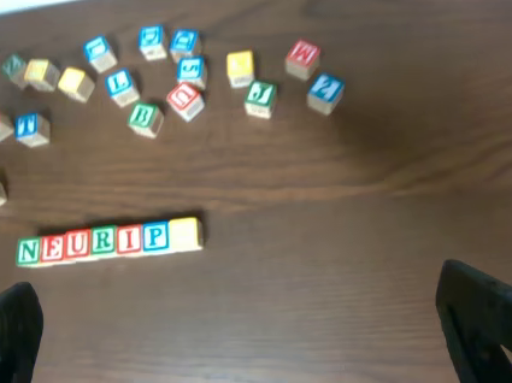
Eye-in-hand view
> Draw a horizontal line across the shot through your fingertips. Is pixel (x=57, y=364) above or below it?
below
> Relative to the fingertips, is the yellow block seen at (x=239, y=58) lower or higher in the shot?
higher
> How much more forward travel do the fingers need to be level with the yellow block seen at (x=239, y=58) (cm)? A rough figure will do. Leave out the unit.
41
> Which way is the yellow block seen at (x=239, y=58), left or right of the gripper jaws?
right
